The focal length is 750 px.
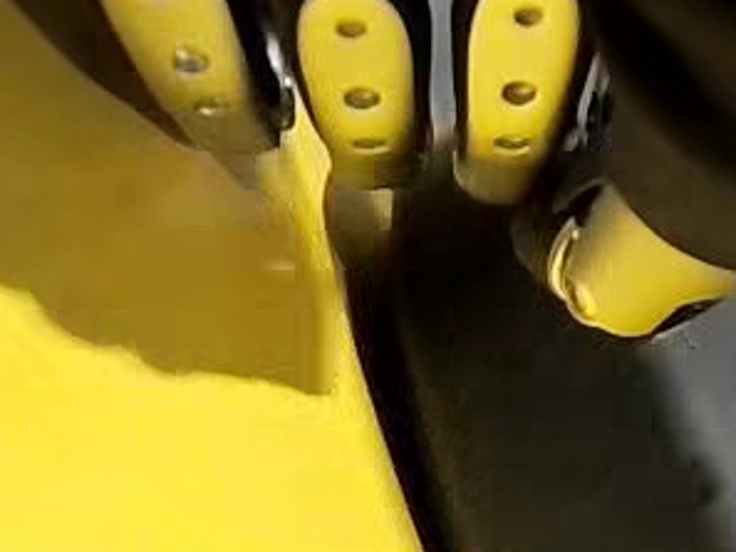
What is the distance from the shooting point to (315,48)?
9.0cm

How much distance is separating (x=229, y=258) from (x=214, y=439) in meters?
0.027

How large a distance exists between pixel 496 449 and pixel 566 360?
0.065ft

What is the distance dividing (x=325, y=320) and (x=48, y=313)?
50 mm

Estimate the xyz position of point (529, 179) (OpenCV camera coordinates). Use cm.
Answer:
(2.3, -1.4, 10.2)

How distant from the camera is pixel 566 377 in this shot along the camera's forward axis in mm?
125

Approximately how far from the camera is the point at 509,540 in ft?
0.415

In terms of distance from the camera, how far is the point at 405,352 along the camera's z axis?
0.445 ft

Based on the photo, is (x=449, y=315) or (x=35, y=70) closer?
(x=35, y=70)

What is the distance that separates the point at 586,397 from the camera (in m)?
0.123

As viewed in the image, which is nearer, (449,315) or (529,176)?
(529,176)

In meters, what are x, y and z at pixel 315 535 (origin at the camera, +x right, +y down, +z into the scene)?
(-0.007, 0.034, 0.100)

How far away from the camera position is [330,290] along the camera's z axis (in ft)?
0.411

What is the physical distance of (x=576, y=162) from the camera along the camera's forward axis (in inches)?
3.77

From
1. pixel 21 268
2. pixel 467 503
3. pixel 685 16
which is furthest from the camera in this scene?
pixel 467 503

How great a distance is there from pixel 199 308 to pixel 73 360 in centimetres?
2.3

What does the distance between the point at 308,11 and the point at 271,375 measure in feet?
0.158

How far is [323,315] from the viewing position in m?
0.122

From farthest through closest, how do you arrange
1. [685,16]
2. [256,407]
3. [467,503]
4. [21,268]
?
[467,503] → [256,407] → [21,268] → [685,16]

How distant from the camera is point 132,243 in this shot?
9.2 cm

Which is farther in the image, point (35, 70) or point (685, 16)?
point (35, 70)

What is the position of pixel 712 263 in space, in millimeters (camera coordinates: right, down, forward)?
(39, -2, 80)

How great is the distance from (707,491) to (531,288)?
1.78 inches
